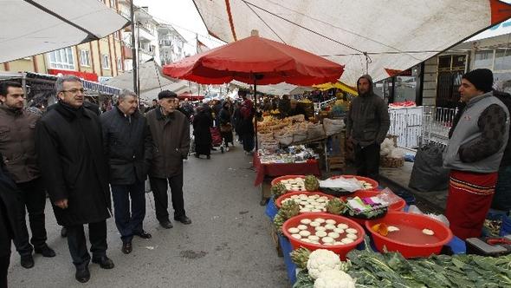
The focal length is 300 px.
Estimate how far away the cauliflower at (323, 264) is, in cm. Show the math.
Edge pixels: (306, 267), (338, 255)
Real span ≈ 22.8 cm
Apparent span = √((338 - 306)² + (267 - 255)²) = 34 px
Distance from the camera = focal length × real span / apparent span = 300 × 22.8 / 34 = 201.2 cm
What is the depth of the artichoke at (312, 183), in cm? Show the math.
Edge pixels: (311, 175), (311, 191)
Real span ≈ 19.6 cm
Apparent span = 191 - 175 = 16 px
Distance from the camera = focal length × real span / apparent span = 300 × 19.6 / 16 = 367.5 cm
